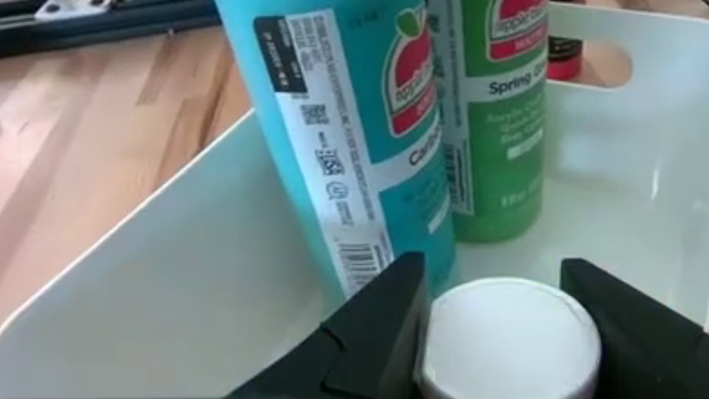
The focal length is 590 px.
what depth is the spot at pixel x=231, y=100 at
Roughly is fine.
Approx. 35 cm
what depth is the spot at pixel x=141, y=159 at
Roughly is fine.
Approx. 32 cm
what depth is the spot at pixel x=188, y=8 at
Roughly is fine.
Approx. 42 cm
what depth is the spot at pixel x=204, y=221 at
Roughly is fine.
Approx. 17 cm
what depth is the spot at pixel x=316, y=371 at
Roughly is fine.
Approx. 7 cm
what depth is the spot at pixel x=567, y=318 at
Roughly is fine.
Approx. 8 cm
